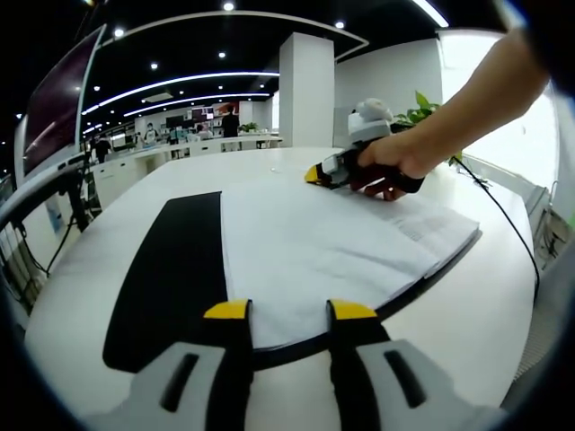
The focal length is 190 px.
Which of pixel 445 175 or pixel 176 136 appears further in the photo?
pixel 176 136

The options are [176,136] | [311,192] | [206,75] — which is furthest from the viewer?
[176,136]

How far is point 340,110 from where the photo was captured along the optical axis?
318.8cm

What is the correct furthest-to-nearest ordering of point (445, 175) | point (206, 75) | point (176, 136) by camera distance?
point (176, 136)
point (206, 75)
point (445, 175)

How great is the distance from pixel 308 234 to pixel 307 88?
2.94m

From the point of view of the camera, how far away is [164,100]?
449.4 cm

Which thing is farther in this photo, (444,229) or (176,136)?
(176,136)

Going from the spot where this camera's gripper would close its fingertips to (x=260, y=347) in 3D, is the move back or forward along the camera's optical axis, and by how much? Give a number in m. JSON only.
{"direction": "back", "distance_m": 0.024}

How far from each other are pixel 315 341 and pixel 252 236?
0.13 metres

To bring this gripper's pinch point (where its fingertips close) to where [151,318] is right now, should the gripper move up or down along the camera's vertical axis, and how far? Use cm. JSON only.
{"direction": "down", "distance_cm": 1.9}

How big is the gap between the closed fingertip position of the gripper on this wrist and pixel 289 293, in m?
0.01

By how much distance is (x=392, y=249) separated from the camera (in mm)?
166

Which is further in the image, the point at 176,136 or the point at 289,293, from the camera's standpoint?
the point at 176,136

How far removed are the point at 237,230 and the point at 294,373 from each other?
0.17 m

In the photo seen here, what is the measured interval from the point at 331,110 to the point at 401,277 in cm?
316.6

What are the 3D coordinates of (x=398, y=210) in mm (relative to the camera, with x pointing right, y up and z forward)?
(159, 7, 244)

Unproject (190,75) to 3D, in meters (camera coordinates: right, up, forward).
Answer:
(-2.554, 3.576, 3.358)

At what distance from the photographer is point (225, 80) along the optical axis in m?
4.58

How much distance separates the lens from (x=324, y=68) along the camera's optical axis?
2315 mm

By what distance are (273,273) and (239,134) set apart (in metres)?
4.96

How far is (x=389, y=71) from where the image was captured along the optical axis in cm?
208.2

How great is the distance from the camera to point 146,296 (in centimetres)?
11.4

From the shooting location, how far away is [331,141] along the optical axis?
9.670ft

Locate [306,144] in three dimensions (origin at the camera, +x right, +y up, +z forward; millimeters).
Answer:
(269, 1106, 2796)

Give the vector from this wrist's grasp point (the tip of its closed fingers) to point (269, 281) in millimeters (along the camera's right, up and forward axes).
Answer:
(-20, 6, 26)

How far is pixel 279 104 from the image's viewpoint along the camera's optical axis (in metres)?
2.84

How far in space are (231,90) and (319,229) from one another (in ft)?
22.80
